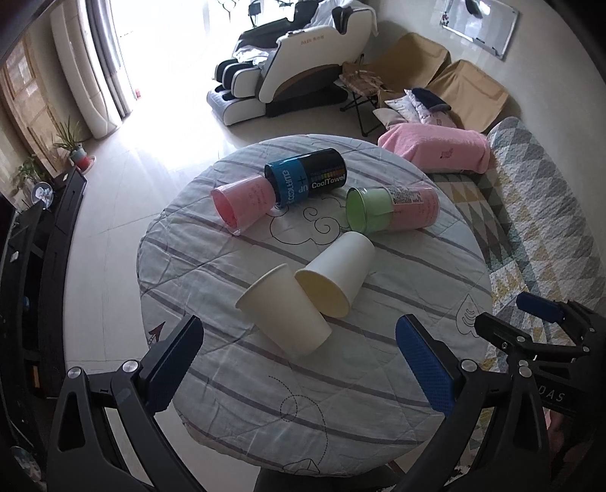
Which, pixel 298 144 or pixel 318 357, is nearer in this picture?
pixel 318 357

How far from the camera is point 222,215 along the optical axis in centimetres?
30.9

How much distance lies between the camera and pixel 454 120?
1.033 m

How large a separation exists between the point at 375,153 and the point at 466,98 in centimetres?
123.8

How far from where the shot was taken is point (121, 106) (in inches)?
61.37

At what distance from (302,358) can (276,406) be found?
6.6 cm

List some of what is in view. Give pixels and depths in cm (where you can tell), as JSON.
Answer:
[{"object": "pink cup", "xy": [242, 204], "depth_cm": 27.6}, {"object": "round cloth-covered table", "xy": [265, 397], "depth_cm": 22.2}, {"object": "dark TV bench", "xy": [45, 246]}, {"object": "clear green-and-pink canister", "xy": [392, 208]}]

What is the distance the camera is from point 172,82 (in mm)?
1969

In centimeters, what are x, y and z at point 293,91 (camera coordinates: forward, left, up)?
(145.1, 2.9, 116.7)

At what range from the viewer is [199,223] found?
31.7 cm

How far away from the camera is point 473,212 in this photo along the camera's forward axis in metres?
0.833

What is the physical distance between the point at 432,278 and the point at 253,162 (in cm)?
34.4

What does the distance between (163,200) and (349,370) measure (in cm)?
135.3

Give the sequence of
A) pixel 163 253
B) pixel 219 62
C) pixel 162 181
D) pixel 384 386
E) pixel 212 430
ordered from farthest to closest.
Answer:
1. pixel 219 62
2. pixel 162 181
3. pixel 163 253
4. pixel 384 386
5. pixel 212 430

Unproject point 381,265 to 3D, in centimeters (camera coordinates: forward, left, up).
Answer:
(30.8, -11.7, -2.3)

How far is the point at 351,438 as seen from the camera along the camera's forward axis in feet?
0.660

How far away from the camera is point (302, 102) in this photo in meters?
1.609

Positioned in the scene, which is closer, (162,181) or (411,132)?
(411,132)
